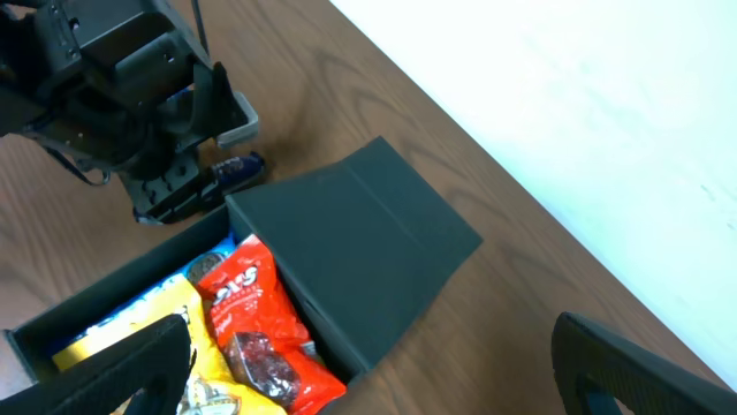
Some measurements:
Which way must the red snack packet move, left or right in the image, to line up with the gripper?
right
Which way — left or right — should the gripper slide to avoid the yellow snack bag at (215,395)?
right
Does forward motion of 2.7 inches put the gripper's fingertips on the far side of the point level with the red snack packet?
No
Would the fingertips overshoot the yellow snack bag at (215,395) if the gripper advanced 8 inches?
Yes
